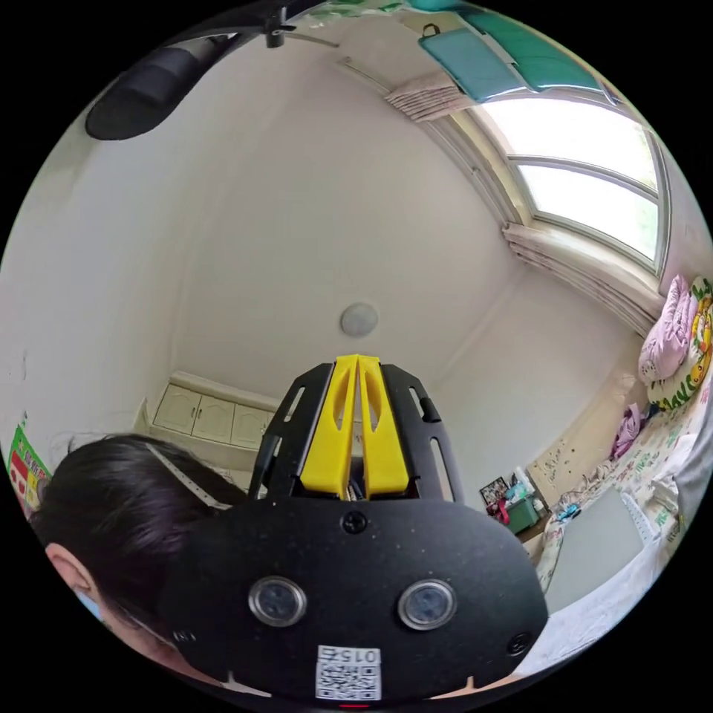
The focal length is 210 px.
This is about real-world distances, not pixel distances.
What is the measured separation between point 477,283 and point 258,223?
2.903m

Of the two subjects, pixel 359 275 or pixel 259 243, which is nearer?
pixel 259 243

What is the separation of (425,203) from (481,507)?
392.3cm

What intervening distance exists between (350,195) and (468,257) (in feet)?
5.613

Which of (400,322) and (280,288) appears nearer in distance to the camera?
(280,288)

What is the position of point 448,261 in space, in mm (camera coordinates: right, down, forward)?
(1135, -1271, 2346)

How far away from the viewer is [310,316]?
236.2cm

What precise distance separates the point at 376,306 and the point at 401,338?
646mm

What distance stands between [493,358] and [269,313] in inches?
130.10

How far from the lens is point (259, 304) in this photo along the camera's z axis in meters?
2.088

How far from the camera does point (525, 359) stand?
2.522m

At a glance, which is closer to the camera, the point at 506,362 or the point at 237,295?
the point at 237,295

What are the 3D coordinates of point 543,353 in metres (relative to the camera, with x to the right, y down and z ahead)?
(2.659, -0.115, 2.316)

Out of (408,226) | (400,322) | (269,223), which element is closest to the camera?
(269,223)

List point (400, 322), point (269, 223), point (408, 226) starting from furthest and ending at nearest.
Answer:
point (400, 322)
point (408, 226)
point (269, 223)

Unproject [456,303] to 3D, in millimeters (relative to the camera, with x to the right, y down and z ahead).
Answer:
(1417, -839, 2785)

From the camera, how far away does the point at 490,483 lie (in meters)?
2.336

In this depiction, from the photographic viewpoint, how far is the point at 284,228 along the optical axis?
171.5 cm

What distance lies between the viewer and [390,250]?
2118 millimetres

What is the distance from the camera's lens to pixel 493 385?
2839mm

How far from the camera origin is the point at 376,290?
2375 millimetres

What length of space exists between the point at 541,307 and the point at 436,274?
1882 mm

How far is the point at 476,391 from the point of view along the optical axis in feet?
9.980
